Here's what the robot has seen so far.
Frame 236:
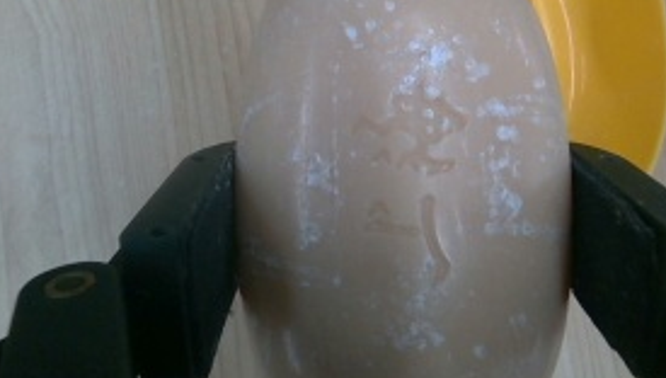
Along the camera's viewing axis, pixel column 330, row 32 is 7.9 centimetres out.
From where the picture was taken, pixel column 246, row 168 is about 8.6 centimetres away.
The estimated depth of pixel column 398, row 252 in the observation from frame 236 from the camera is 7.6 centimetres.
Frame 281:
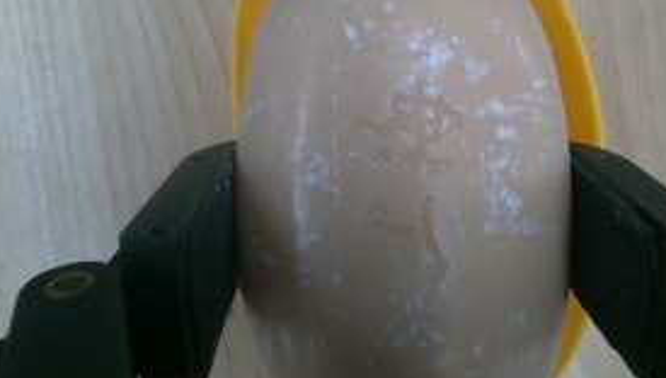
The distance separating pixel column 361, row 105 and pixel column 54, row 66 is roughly 13.3 centimetres.
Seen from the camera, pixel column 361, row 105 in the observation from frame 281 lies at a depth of 7.7 centimetres.
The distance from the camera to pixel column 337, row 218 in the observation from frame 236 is 7.8 centimetres.
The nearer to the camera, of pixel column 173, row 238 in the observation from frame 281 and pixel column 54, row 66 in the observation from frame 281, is pixel column 173, row 238 in the observation from frame 281.
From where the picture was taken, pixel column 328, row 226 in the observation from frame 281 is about 7.8 centimetres away.
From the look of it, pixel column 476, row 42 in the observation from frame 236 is 7.8 centimetres from the camera.
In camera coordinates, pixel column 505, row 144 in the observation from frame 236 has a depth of 7.8 centimetres.
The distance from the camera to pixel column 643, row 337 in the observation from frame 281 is 7.2 centimetres.
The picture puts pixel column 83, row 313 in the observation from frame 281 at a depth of 6.3 centimetres.
